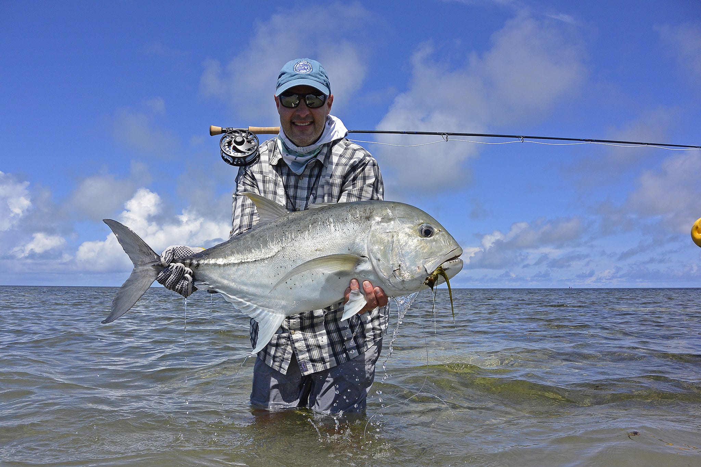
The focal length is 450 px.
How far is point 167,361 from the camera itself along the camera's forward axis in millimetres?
6641

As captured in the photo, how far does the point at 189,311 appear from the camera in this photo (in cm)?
1575

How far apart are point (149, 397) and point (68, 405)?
2.40 feet

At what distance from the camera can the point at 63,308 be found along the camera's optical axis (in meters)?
17.6

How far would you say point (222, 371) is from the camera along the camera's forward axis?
5973mm

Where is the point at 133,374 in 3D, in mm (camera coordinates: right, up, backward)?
(-2796, -1814, -5773)

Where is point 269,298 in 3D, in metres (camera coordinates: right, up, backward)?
(-0.50, -0.40, -2.77)

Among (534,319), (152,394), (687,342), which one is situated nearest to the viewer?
(152,394)

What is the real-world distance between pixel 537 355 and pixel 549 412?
9.89 ft

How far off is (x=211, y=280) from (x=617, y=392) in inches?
182

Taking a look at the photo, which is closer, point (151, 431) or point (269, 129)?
point (151, 431)

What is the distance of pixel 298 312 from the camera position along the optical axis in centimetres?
273

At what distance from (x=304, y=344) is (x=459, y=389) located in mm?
2780

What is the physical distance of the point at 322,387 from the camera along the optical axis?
3193 mm

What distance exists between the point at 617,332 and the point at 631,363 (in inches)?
157

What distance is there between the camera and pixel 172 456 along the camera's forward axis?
9.46ft

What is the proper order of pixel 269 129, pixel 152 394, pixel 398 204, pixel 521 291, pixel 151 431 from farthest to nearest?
pixel 521 291
pixel 269 129
pixel 152 394
pixel 151 431
pixel 398 204

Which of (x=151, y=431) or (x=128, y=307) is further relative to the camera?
(x=151, y=431)

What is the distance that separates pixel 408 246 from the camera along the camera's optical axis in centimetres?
254

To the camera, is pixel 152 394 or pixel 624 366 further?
pixel 624 366

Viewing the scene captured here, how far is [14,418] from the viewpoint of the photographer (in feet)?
12.0

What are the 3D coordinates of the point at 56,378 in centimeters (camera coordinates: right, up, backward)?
(-345, -170, -525)

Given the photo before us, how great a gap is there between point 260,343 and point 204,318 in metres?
11.3
